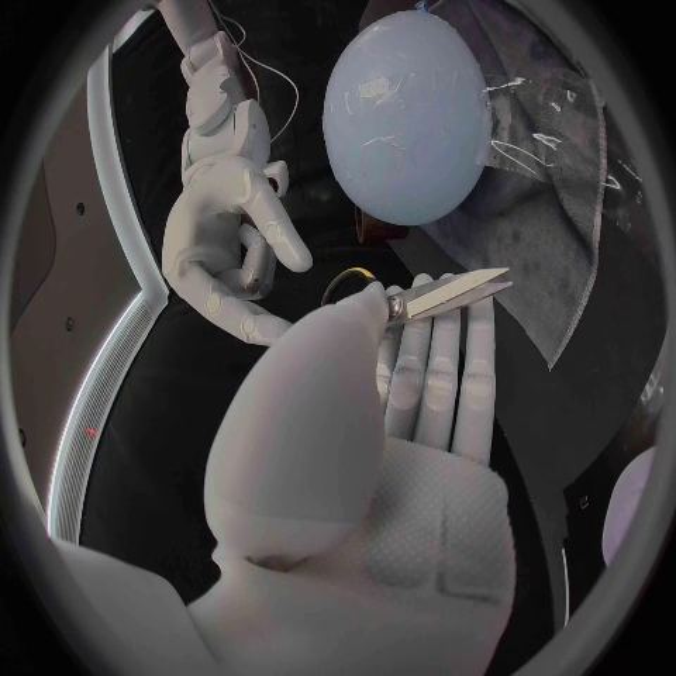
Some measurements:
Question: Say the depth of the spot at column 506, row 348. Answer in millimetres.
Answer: 174 mm

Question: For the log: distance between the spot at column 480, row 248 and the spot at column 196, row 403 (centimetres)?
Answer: 93.3 cm

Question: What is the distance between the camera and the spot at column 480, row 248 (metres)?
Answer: 0.188 m

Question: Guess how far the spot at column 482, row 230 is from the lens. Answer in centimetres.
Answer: 17.9 cm

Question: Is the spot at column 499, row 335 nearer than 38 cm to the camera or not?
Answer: yes

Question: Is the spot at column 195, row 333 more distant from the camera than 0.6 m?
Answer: yes

